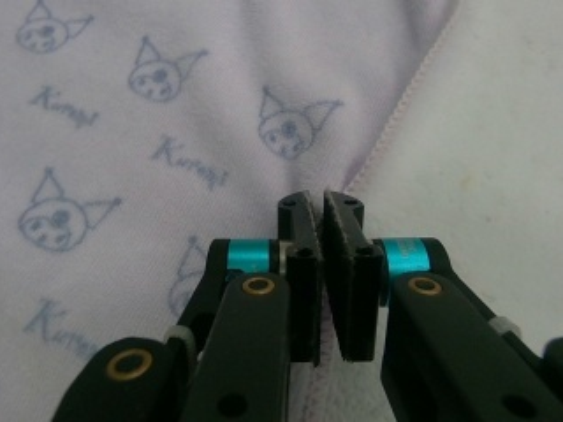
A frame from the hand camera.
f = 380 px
[request] What's the depth to the spot at <153, 222>? Roughly is fine.
[reply] 12cm
[request] Can you tell how far the spot at <350, 224> is from the camera? Roughly is fine.
[reply] 9cm
[request] What's the depth to the spot at <405, 169>? Roughly is fine.
[reply] 12cm
